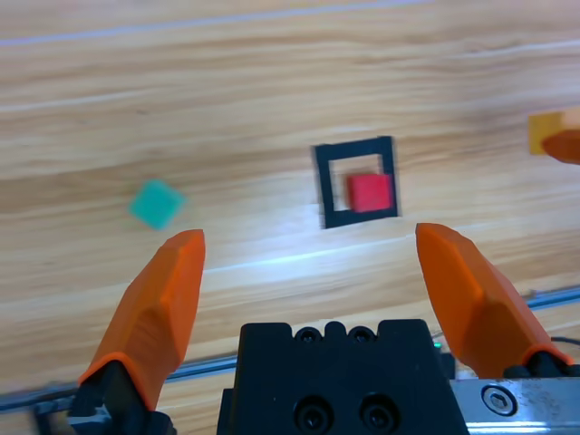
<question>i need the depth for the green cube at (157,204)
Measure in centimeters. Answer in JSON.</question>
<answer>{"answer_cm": 38.2}</answer>
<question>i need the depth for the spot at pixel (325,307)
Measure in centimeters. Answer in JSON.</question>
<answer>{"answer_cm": 45.8}</answer>
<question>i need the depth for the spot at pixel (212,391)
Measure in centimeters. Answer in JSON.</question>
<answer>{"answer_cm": 45.6}</answer>
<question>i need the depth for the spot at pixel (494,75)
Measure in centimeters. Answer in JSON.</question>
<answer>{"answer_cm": 44.0}</answer>
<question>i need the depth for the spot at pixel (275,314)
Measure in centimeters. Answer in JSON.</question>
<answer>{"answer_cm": 45.2}</answer>
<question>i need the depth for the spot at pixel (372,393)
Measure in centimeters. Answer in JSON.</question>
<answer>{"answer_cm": 6.4}</answer>
